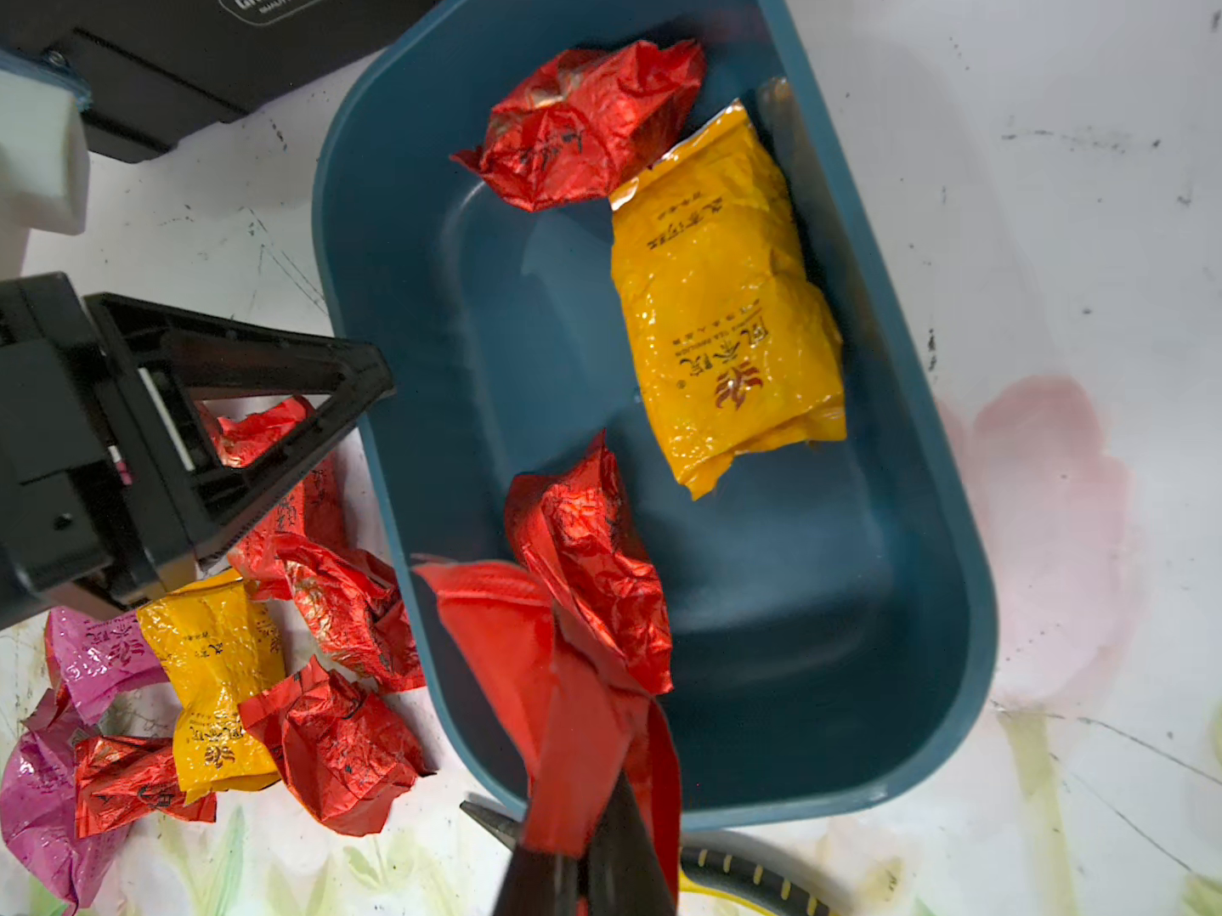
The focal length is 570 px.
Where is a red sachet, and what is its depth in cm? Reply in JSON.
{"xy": [595, 117], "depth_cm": 18.5}
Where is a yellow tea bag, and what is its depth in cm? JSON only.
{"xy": [731, 330], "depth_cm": 17.2}
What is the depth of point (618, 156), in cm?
18.6
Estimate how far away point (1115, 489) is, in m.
0.171
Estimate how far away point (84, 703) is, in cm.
30.9
